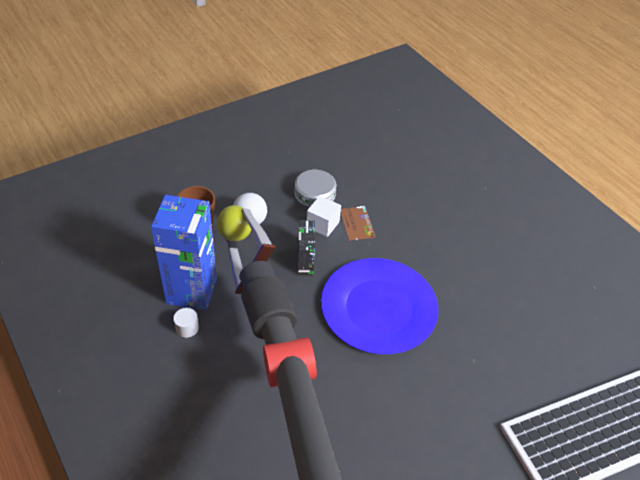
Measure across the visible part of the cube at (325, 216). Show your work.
True size ≈ 6.5 cm
Edge pixels: (309, 208), (337, 223)
Size in the image = √((337 − 309)² + (223 − 208)²) = 32 px
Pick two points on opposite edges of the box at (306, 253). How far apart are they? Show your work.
True size ≈ 10.2 cm
Edge pixels: (306, 220), (306, 275)
Size in the image = 275 − 220 = 55 px
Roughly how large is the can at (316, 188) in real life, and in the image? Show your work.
True size ≈ 8.1 cm
Edge pixels: (295, 188), (335, 188)
Size in the image = 335 − 295 = 40 px
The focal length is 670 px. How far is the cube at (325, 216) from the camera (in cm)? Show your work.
Distance from the camera = focal length × true size ÷ size in the image = 670 × 6.5 ÷ 32 = 136.1 cm
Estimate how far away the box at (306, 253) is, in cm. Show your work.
Distance from the camera = focal length × true size ÷ size in the image = 670 × 10.2 ÷ 55 = 124.3 cm
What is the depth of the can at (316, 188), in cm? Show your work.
Distance from the camera = focal length × true size ÷ size in the image = 670 × 8.1 ÷ 40 = 135.7 cm
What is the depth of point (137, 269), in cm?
124.3
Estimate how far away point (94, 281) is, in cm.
122.0
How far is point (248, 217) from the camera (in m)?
1.16
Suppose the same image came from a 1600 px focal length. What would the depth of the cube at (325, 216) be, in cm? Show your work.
Distance from the camera = focal length × true size ÷ size in the image = 1600 × 6.5 ÷ 32 = 325.0 cm
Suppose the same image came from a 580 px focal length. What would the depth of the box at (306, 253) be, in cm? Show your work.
Distance from the camera = focal length × true size ÷ size in the image = 580 × 10.2 ÷ 55 = 107.6 cm
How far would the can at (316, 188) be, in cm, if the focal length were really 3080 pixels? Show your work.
Distance from the camera = focal length × true size ÷ size in the image = 3080 × 8.1 ÷ 40 = 623.7 cm
